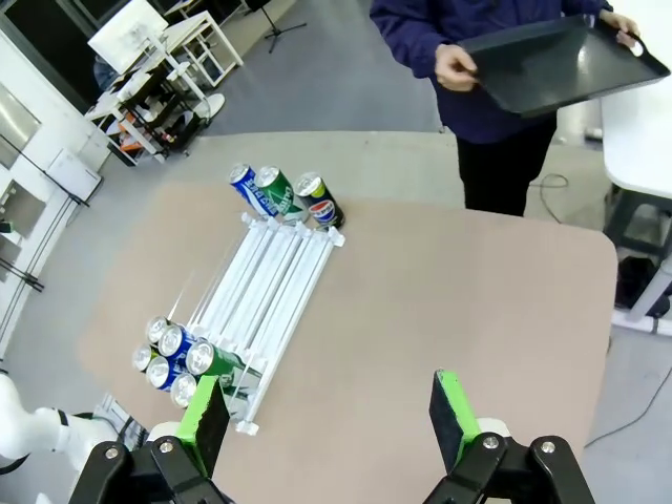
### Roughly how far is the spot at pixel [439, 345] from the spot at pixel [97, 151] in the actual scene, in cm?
Looks like 456.0 centimetres.

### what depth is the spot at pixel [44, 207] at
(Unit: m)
Close to 3.346 metres.

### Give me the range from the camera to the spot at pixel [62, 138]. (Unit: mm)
3309 millimetres, roughly.

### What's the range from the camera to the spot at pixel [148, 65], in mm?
Close to 2582 millimetres.

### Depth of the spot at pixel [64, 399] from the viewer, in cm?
The camera is 220.8 centimetres from the spot at pixel [64, 399].

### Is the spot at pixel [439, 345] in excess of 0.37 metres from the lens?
yes

